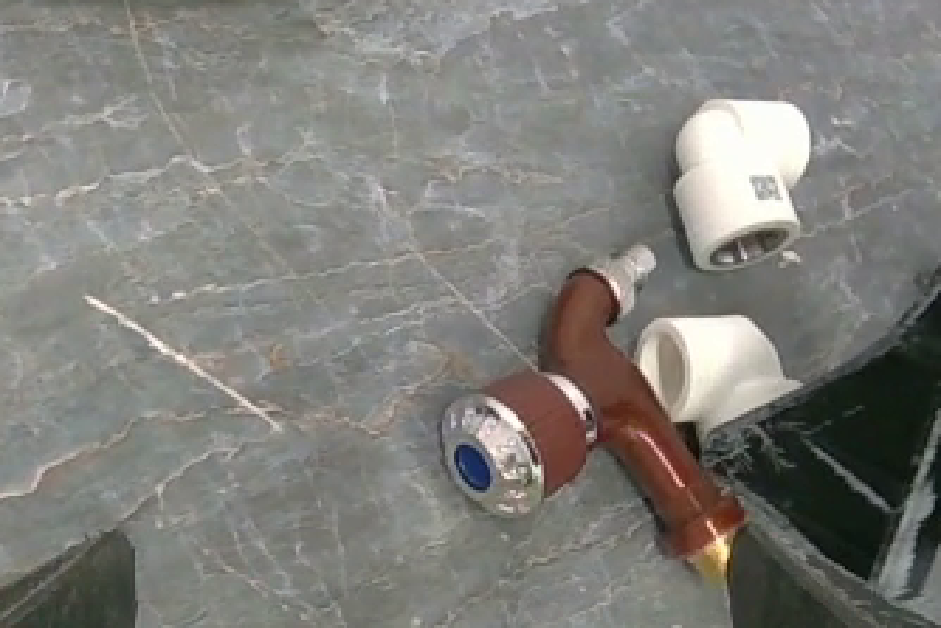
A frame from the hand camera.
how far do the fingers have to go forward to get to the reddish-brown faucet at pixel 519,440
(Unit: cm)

11.2 centimeters

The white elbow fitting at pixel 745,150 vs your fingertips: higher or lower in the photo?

higher

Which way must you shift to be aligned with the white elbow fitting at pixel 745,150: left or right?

right

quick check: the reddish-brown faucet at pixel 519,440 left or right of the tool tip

right

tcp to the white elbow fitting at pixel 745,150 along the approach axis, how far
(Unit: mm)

231 millimeters

